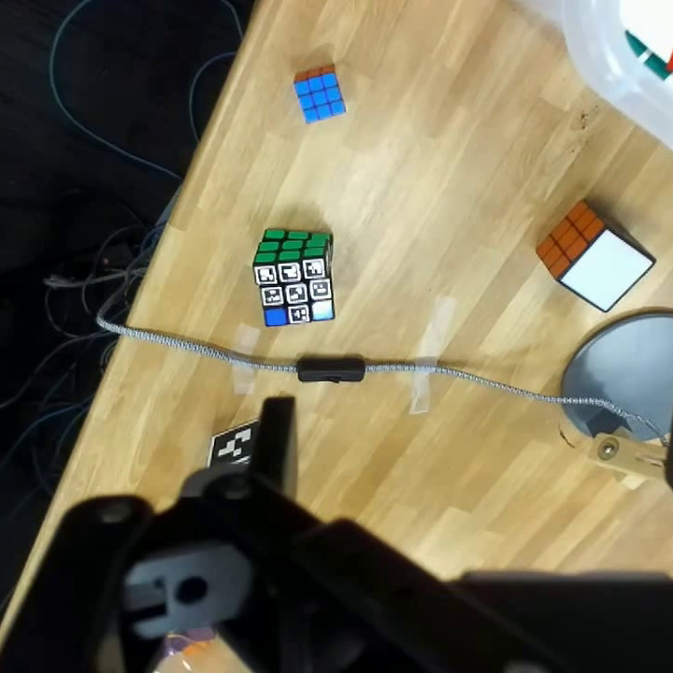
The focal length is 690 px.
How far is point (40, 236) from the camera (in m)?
1.299
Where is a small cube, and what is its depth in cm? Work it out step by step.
Location: (593, 258)
Edge pixels: (558, 225), (628, 290)
Apparent size = sqrt((628 - 558)**2 + (290 - 225)**2) = 96 px
Real size ~ 7.5 cm
Distance from the camera = focal length * real size / apparent size = 690 * 7.5 / 96 = 53.9 cm
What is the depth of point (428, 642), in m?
0.074
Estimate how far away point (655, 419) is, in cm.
67.4
